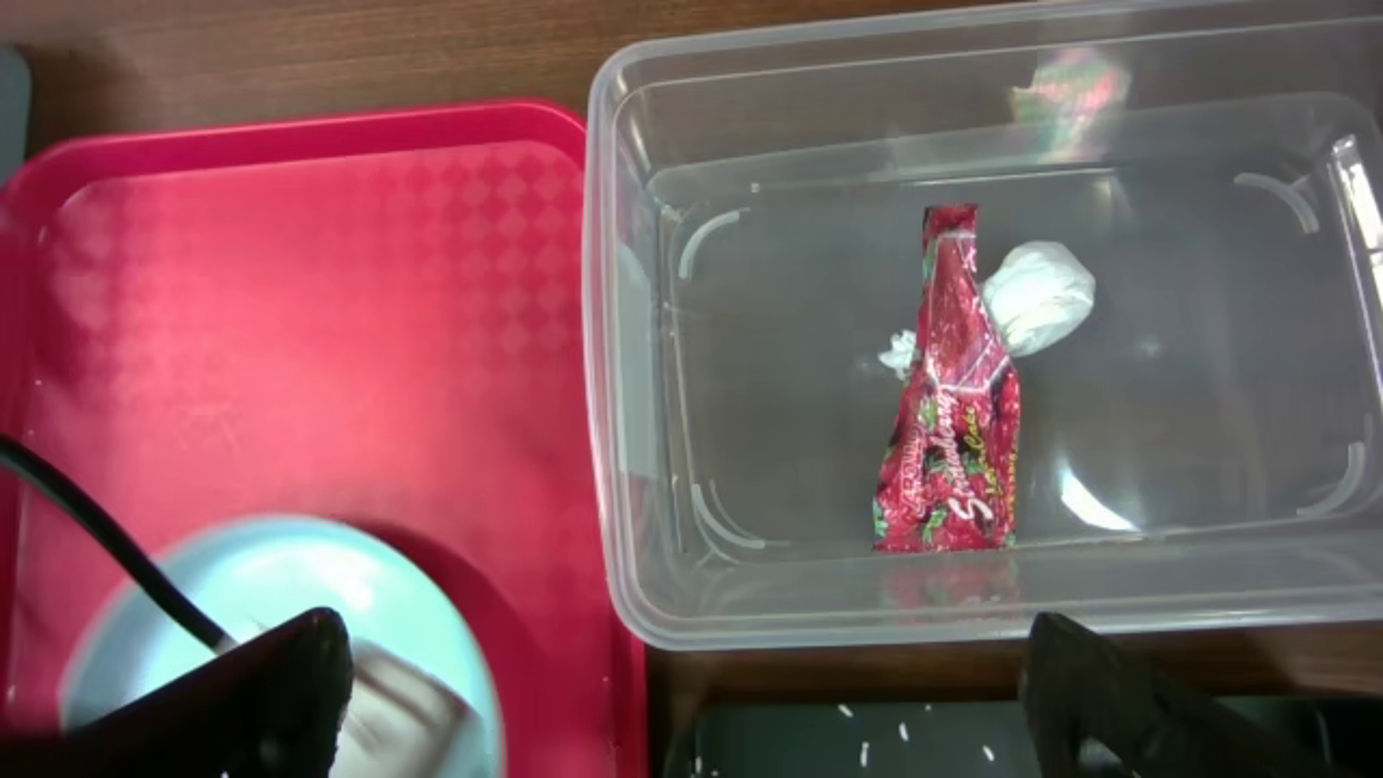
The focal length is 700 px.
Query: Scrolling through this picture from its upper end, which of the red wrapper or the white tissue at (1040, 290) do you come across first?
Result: the white tissue
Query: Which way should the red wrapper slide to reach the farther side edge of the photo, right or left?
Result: left
